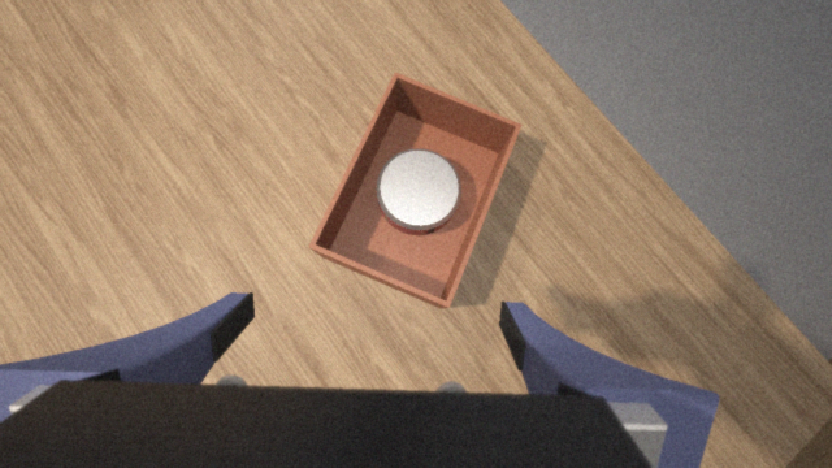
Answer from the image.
Q: In the approach direction, what's the distance between the fingertips and the can?
A: 10.3 inches.
Q: Does the bin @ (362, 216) lie on the left-hand or right-hand side of the gripper?
A: Left, that's it.
Q: Along the gripper's pointing direction, would pixel (104, 269) lie beyond a 5.5 inches advance?
A: yes
Q: Quick sanity check: is pixel (399, 332) closer than 20 inches to the end effector tips?
A: yes
